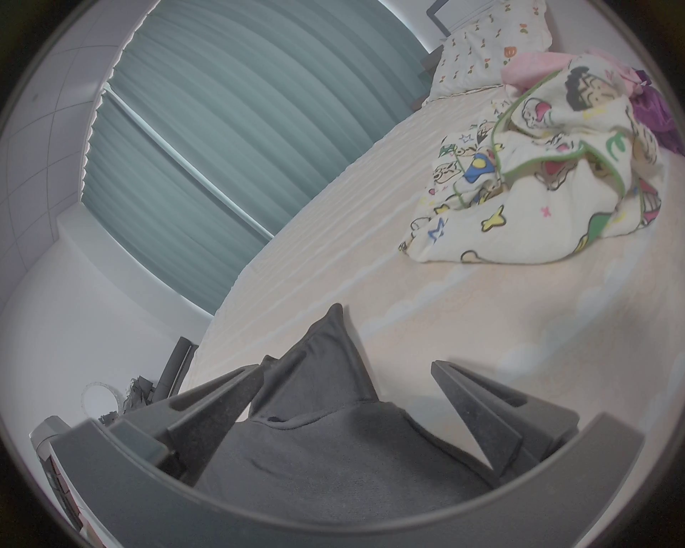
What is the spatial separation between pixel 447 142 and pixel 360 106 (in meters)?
1.089

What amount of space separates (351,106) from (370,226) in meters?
1.184

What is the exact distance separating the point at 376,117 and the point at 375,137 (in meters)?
0.130

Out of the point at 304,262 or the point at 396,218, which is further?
the point at 304,262

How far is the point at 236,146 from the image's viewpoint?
103.1cm

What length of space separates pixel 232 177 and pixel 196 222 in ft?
1.900

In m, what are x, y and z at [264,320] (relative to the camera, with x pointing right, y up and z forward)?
(-0.159, -0.094, 0.355)

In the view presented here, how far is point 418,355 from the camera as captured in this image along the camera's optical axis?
114 mm

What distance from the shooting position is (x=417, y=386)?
101 millimetres

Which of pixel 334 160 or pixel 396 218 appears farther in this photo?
pixel 334 160

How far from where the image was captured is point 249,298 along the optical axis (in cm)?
57.9

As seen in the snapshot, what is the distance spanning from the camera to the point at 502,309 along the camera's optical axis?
0.297 feet

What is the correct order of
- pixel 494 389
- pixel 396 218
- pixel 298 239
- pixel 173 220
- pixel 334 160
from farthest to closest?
1. pixel 173 220
2. pixel 334 160
3. pixel 298 239
4. pixel 396 218
5. pixel 494 389

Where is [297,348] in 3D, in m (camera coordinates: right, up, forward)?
(-0.049, -0.082, 0.195)

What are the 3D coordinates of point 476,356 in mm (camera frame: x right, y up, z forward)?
(78, -48, 88)

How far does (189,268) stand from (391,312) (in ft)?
7.489

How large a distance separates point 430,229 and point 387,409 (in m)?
0.144

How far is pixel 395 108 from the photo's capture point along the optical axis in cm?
93.4

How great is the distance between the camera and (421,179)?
0.847ft

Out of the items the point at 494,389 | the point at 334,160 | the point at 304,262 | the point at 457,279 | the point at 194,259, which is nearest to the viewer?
the point at 494,389

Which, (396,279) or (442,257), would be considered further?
(396,279)

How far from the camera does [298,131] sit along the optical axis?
101.7 cm

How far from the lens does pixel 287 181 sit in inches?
48.36
